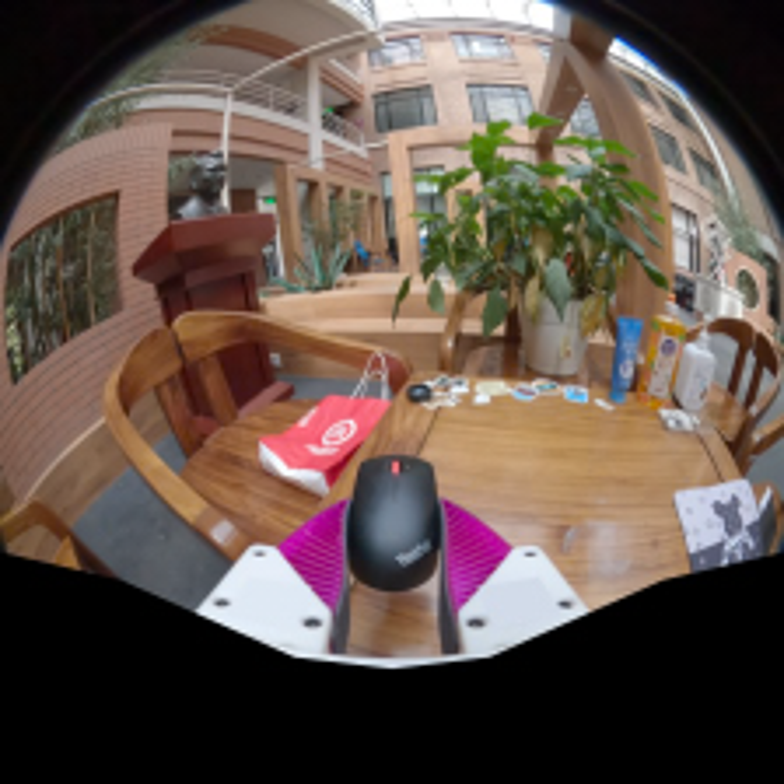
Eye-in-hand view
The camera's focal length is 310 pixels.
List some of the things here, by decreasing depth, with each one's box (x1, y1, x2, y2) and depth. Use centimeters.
- bust statue: [178, 150, 228, 220]; 95.5 cm
- green potted plant: [413, 122, 668, 374]; 73.8 cm
- red paper bag: [259, 371, 388, 497]; 65.6 cm
- wooden chair: [105, 312, 413, 560]; 57.6 cm
- small sticker: [532, 378, 564, 396]; 54.3 cm
- small sticker: [511, 385, 539, 402]; 52.4 cm
- small sticker: [564, 385, 588, 402]; 50.7 cm
- blue tube: [609, 318, 644, 402]; 41.0 cm

